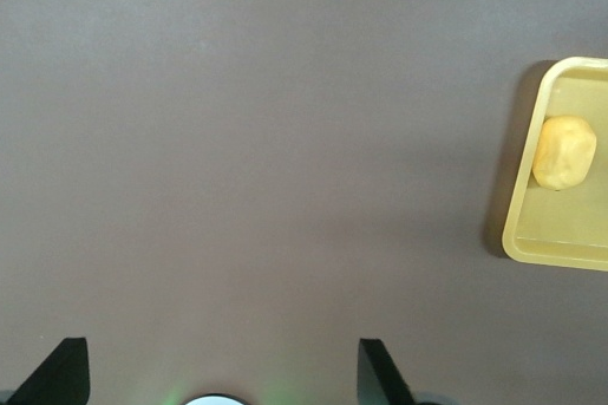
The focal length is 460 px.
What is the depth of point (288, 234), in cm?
63.4
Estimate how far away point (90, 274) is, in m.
0.676
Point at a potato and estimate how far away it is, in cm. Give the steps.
Location: (562, 154)
Edge pixels: (555, 189), (574, 116)
Span in the image = √((574 - 555)² + (189 - 116)²) = 75 px
Real span ≈ 8.9 cm
Depth = focal length · real span / span in the image = 460 · 8.9 / 75 = 54.6 cm
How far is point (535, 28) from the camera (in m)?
0.545
